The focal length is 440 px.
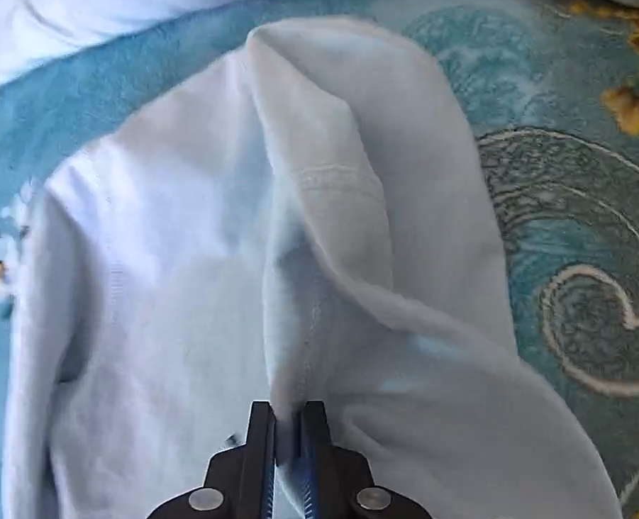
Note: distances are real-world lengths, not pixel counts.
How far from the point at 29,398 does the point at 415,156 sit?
0.180 metres

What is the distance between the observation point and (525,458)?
0.363ft

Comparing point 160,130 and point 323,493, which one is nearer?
point 323,493

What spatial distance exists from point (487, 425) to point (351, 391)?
0.140 ft

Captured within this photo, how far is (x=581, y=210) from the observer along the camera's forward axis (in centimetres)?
14.5

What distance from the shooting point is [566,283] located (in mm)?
140

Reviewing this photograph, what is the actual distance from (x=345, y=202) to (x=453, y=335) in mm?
50

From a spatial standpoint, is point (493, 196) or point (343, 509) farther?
point (493, 196)

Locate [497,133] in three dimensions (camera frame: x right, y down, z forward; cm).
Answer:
(7.5, -5.3, 16.7)

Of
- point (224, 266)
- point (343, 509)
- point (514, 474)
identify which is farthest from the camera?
point (224, 266)

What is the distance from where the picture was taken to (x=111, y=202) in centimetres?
16.7

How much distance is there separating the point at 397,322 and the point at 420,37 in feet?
0.488

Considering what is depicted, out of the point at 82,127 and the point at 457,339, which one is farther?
the point at 82,127

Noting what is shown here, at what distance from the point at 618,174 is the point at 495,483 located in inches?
4.94

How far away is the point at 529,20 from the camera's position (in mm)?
174

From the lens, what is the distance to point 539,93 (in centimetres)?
16.4

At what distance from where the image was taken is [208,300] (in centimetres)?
15.5

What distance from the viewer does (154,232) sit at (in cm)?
16.5

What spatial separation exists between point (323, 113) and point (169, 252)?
0.079m

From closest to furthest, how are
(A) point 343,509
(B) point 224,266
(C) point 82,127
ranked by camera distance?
(A) point 343,509 < (B) point 224,266 < (C) point 82,127

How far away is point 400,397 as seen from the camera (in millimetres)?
123

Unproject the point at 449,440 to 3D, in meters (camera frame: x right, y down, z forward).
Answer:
(0.039, 0.052, 0.117)

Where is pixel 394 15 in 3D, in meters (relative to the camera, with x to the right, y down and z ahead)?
(0.042, -0.129, 0.203)
